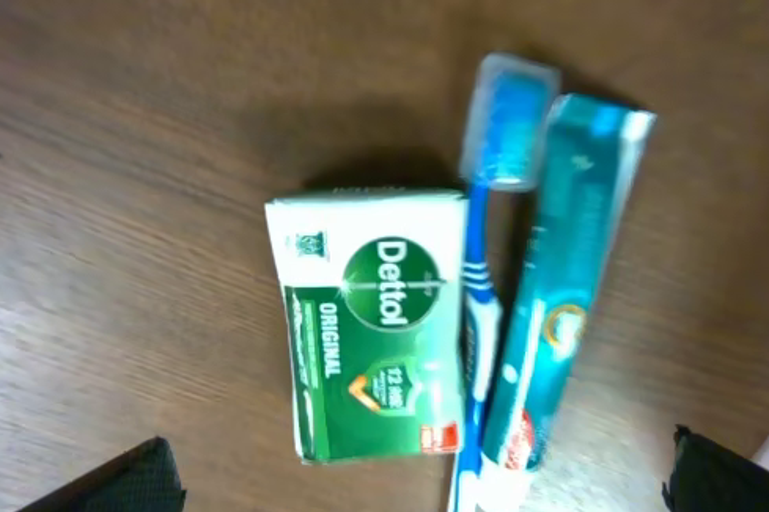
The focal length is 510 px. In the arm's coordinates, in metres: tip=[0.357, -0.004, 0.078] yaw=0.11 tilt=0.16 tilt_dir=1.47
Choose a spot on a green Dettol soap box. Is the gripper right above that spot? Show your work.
Green Dettol soap box: at (367, 244)
Where the gripper would land: (419, 334)
Error right in the picture ≈ -0.015 m
Error up in the picture ≈ 0.028 m
Picture right, in the arm's axes = (cos(yaw), sin(yaw)) = (cos(0.11), sin(0.11)) = (0.994, 0.110)
Picture up, in the arm's axes = (-sin(yaw), cos(yaw)) = (-0.110, 0.994)
Move = error right × picture right + error up × picture up = -0.015 × (0.994, 0.110) + 0.028 × (-0.110, 0.994) = (-0.018, 0.026) m
New position = tip + move = (0.357, -0.004) + (-0.018, 0.026) = (0.339, 0.022) m
Length of the move = √((-0.018)² + 0.026²) = 0.032 m
Lined up (within 0.02 m)? 0.032 ≥ 0.02, so no
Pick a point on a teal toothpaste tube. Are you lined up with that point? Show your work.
Teal toothpaste tube: at (596, 132)
Where the gripper would land: (419, 334)
Error right in the picture ≈ 0.052 m
Error up in the picture ≈ 0.060 m
Picture right, in the arm's axes = (cos(yaw), sin(yaw)) = (cos(0.11), sin(0.11)) = (0.994, 0.110)
Picture up, in the arm's axes = (-sin(yaw), cos(yaw)) = (-0.110, 0.994)
Move = error right × picture right + error up × picture up = 0.052 × (0.994, 0.110) + 0.060 × (-0.110, 0.994) = (0.045, 0.065) m
New position = tip + move = (0.357, -0.004) + (0.045, 0.065) = (0.402, 0.061) m
Length of the move = √(0.045² + 0.065²) = 0.079 m
Lined up (within 0.02 m)? 0.079 ≥ 0.02, so no
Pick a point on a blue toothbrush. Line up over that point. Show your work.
Blue toothbrush: at (516, 84)
Where the gripper would land: (419, 334)
Error right in the picture ≈ 0.027 m
Error up in the picture ≈ 0.072 m
Picture right, in the arm's axes = (cos(yaw), sin(yaw)) = (cos(0.11), sin(0.11)) = (0.994, 0.110)
Picture up, in the arm's axes = (-sin(yaw), cos(yaw)) = (-0.110, 0.994)
Move = error right × picture right + error up × picture up = 0.027 × (0.994, 0.110) + 0.072 × (-0.110, 0.994) = (0.019, 0.075) m
New position = tip + move = (0.357, -0.004) + (0.019, 0.075) = (0.376, 0.071) m
Length of the move = √(0.019² + 0.075²) = 0.077 m
Lined up to begin with (within 0.02 m)? 0.077 ≥ 0.02, so no
